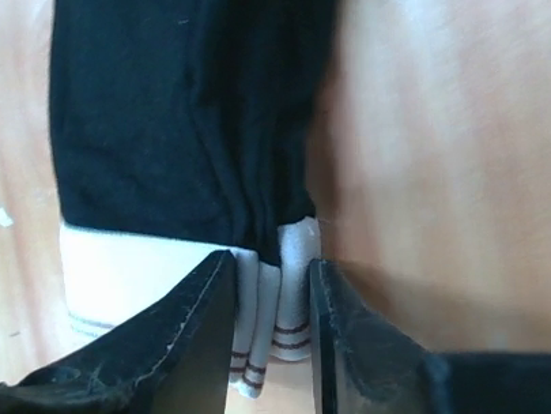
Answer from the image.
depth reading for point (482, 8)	0.121m
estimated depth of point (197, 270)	0.134m
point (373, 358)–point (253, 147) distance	0.074m
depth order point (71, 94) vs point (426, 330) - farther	point (71, 94)
